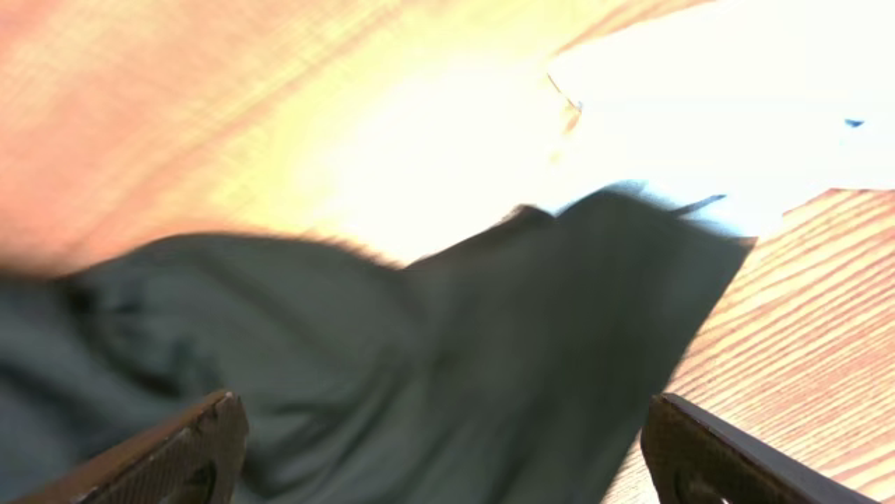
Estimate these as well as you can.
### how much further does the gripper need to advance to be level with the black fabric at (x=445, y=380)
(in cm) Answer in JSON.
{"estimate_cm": 15.8}

